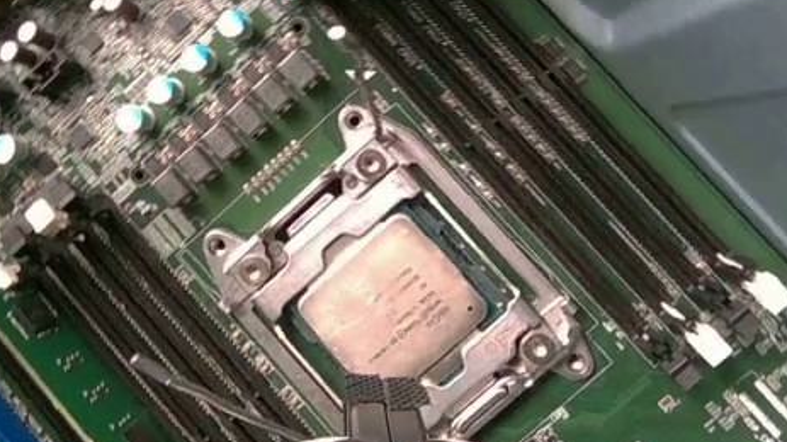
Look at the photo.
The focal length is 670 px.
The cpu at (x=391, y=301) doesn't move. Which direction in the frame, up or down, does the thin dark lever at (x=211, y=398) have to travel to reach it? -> Up
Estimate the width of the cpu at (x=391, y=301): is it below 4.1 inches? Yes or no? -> Yes
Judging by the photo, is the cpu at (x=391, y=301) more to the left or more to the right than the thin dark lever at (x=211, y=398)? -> Right
